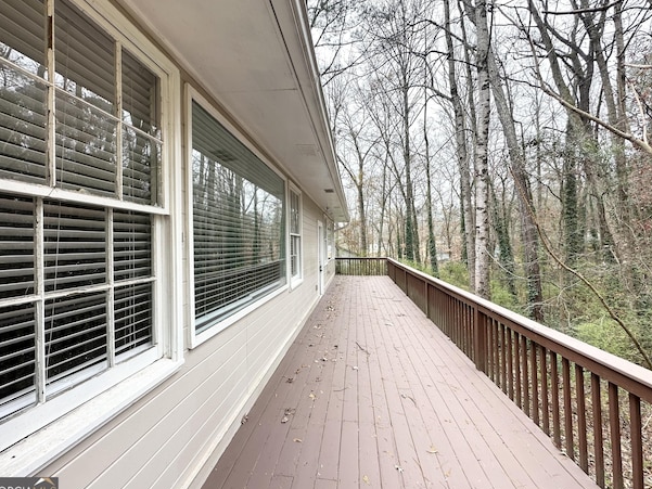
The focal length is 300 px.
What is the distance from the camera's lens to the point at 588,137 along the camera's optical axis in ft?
18.1

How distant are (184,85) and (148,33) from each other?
328 millimetres

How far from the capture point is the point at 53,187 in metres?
1.01

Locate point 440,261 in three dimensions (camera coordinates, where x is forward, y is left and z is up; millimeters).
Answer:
(16785, -6472, -979)

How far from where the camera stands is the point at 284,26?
1438mm

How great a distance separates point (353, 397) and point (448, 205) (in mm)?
18567

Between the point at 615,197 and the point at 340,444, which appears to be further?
the point at 615,197

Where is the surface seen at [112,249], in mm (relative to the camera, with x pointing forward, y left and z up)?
(1285, 917, -23)

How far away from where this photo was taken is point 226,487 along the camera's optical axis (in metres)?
1.75

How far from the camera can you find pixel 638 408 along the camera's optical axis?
4.56 ft

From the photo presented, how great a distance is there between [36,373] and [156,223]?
0.79 meters

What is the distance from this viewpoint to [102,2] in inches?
46.8

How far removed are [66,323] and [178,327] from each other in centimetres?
57

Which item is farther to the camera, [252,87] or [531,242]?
[531,242]

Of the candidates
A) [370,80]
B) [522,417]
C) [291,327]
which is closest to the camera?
[522,417]

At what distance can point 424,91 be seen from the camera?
41.2ft

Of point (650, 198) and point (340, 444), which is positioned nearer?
point (340, 444)

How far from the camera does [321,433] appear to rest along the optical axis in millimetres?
2227

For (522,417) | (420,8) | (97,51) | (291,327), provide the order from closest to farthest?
1. (97,51)
2. (522,417)
3. (291,327)
4. (420,8)

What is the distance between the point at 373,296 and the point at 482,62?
5626mm

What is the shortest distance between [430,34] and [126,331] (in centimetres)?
926

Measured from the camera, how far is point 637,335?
3.97 m

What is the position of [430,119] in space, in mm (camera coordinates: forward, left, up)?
(14232, -4981, 5971)
